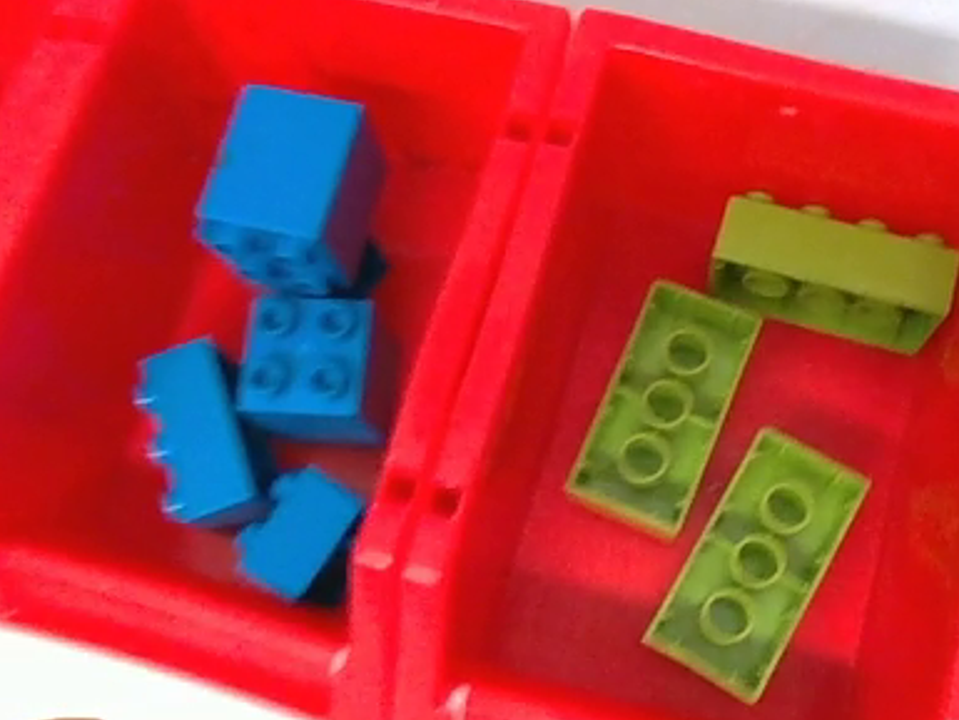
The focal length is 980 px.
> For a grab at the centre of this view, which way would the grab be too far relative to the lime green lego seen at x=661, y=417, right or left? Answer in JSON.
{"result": "left"}
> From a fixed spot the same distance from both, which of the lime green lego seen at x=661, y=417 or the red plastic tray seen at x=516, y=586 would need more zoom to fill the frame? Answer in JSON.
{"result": "the lime green lego"}
